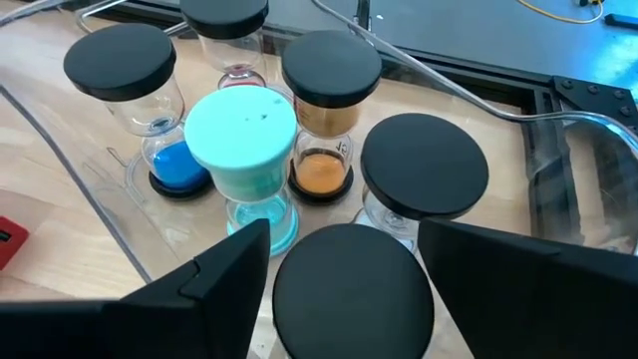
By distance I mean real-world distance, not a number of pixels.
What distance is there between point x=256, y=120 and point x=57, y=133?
They're about 213 millimeters apart.
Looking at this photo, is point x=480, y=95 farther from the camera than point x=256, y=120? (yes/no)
Yes
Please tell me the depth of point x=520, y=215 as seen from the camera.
225 millimeters, roughly.
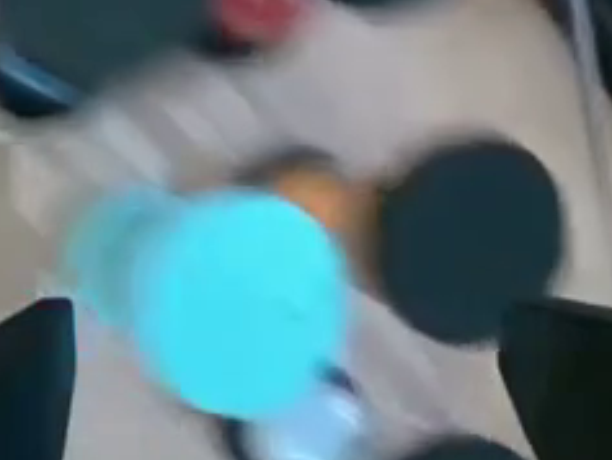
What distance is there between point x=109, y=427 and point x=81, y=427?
They're about 9 millimeters apart.
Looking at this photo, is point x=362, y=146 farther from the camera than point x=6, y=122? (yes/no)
Yes
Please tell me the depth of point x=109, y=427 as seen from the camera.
254 millimeters, roughly.
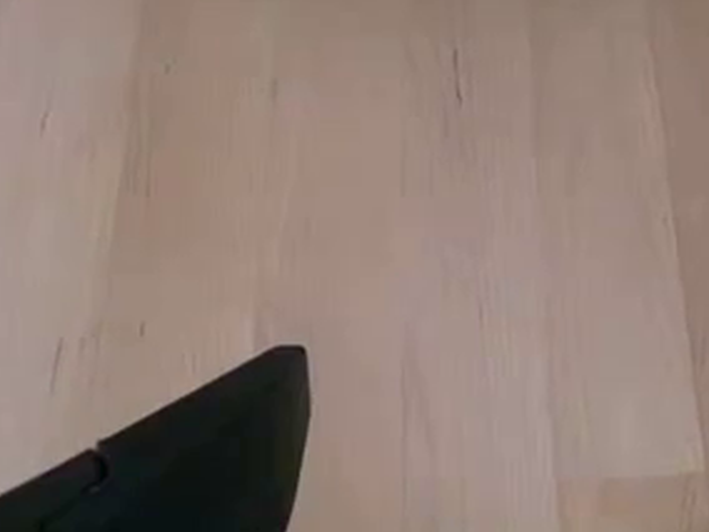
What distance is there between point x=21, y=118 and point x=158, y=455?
They're about 243 millimeters apart.
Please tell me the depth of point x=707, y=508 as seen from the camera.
237 millimeters, roughly.
